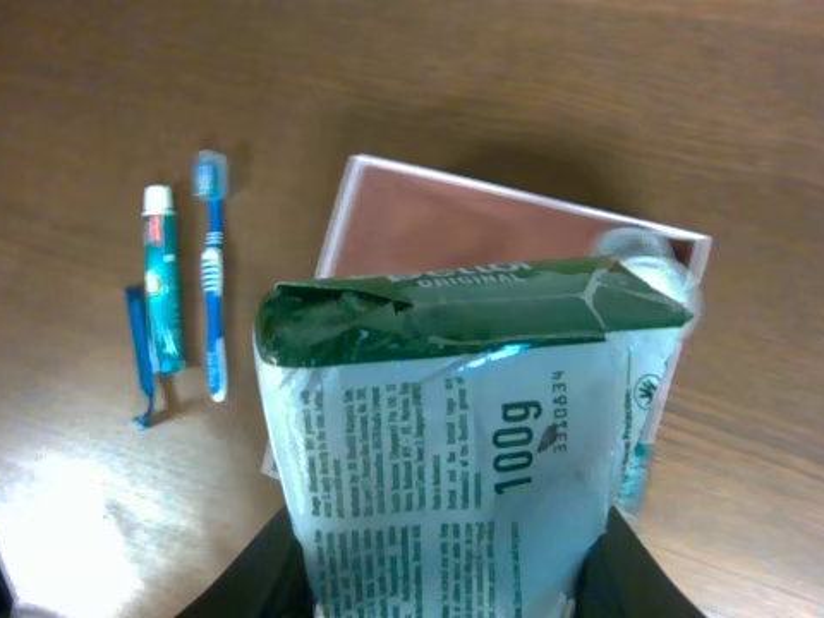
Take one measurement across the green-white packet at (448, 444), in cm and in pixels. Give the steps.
True span ≈ 4.3 cm
Edges: (275, 455), (639, 432)
Span in the image = √((639 − 275)² + (455 − 432)²) = 365 px
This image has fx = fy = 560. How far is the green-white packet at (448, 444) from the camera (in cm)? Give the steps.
Depth = focal length × true span / span in the image = 560 × 4.3 / 365 = 6.6 cm
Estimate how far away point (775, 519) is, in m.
0.341
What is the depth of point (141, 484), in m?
0.443
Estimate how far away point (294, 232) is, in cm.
42.3
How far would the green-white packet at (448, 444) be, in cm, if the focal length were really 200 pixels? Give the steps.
Depth = focal length × true span / span in the image = 200 × 4.3 / 365 = 2.4 cm
